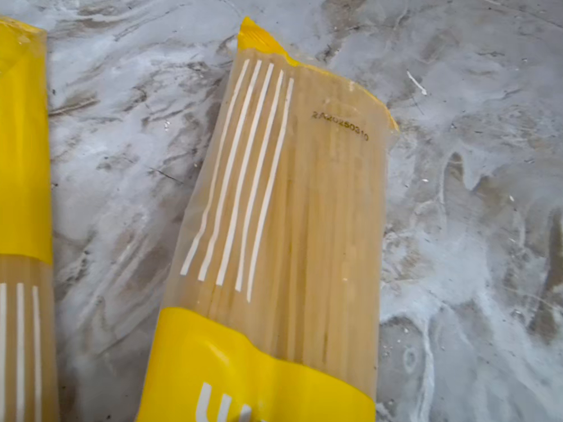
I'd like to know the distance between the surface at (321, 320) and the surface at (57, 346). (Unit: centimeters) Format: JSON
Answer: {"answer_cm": 9.7}
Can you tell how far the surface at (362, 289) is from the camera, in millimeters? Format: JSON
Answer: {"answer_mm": 135}
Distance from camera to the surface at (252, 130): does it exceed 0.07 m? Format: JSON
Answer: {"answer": true}
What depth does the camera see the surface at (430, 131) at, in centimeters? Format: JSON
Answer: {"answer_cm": 22.8}
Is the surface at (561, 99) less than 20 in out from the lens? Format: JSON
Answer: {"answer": true}
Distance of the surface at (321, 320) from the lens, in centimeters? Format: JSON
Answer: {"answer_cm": 11.9}
